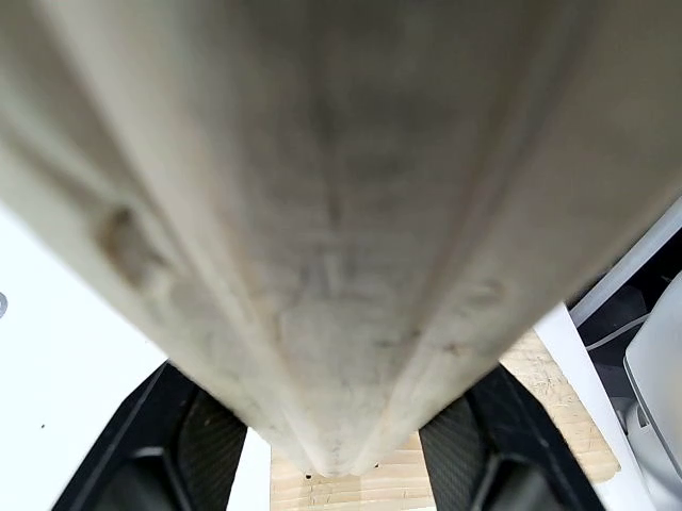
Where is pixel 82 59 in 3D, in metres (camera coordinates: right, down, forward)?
(-0.022, -0.019, 0.027)

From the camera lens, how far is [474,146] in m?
0.031

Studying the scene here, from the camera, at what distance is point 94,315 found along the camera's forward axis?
28.4 centimetres

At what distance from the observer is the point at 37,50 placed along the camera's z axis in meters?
0.027

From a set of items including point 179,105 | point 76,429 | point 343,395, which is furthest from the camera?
point 76,429

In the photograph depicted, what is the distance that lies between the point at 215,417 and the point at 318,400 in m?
0.021

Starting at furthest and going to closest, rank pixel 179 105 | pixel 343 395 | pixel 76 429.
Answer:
pixel 76 429 > pixel 343 395 > pixel 179 105

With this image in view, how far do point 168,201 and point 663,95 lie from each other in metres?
0.049

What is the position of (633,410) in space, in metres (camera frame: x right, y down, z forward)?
(0.242, 0.109, 0.265)

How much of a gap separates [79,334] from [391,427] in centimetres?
30.5

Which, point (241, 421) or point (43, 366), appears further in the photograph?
point (43, 366)

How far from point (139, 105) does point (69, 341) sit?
31.9 centimetres

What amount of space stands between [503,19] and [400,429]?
71mm

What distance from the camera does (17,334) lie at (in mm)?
262

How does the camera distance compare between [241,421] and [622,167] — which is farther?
[241,421]

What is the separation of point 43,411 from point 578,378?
43.6cm

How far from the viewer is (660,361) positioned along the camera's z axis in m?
0.234

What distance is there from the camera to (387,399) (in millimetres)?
62

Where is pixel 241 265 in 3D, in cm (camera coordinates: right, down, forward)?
(-1.2, -0.2, 4.0)

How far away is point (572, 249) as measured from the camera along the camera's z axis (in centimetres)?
4.0

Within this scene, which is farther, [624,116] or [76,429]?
[76,429]

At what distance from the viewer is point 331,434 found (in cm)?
7.0

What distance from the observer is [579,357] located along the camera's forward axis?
1.039 ft
